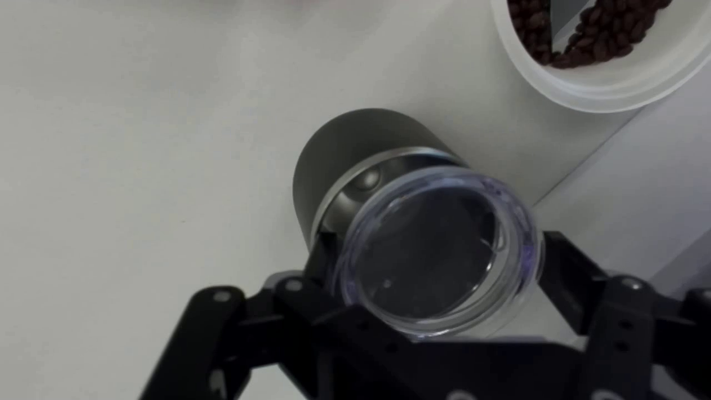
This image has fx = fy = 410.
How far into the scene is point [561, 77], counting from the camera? 23.4 centimetres
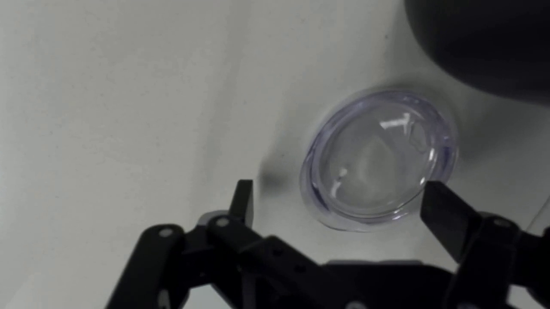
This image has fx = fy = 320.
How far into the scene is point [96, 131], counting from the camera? 14.9 centimetres
